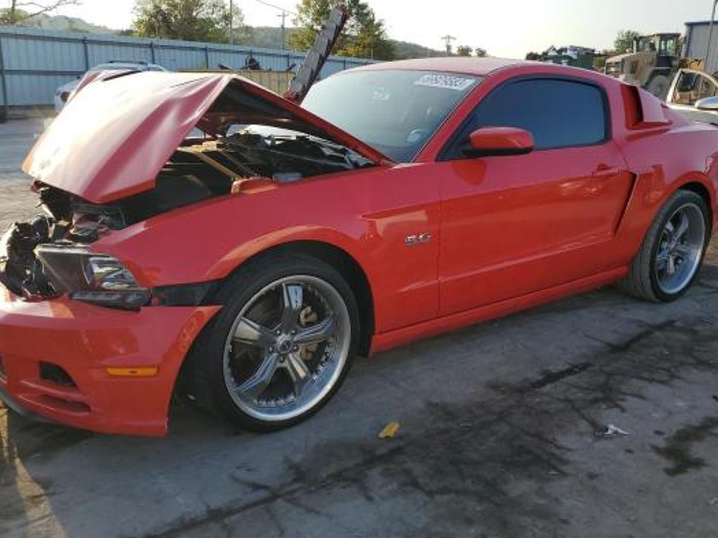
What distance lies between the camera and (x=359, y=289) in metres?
3.01

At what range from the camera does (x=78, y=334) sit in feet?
7.59

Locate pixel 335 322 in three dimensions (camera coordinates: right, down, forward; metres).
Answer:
(-0.11, 0.23, 2.95)

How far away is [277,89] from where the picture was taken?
1794cm

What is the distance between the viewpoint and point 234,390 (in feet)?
8.69

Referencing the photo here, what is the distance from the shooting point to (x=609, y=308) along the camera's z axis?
4472 mm

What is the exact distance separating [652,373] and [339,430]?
173 centimetres

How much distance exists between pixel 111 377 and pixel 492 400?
1.72 m

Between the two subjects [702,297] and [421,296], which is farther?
[702,297]

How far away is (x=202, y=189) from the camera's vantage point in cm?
291

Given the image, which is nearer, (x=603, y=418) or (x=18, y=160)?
(x=603, y=418)

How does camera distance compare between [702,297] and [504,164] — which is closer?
[504,164]

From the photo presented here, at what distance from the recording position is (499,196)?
3.32m

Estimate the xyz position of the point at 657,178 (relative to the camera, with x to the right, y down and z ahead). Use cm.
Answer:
(182, -55, 420)

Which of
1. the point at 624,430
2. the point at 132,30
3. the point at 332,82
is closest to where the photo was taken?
the point at 624,430

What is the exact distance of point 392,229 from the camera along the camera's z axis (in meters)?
2.96

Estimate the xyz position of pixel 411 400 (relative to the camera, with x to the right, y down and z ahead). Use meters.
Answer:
(0.24, 0.61, 3.15)

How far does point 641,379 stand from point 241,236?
2174 millimetres

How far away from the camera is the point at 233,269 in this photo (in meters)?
2.52

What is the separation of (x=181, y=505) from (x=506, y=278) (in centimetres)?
197

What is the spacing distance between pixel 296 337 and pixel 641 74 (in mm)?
16818

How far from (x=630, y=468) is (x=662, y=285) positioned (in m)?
2.27

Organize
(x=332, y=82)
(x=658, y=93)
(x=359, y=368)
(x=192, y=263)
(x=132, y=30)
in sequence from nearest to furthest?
(x=192, y=263), (x=359, y=368), (x=332, y=82), (x=658, y=93), (x=132, y=30)
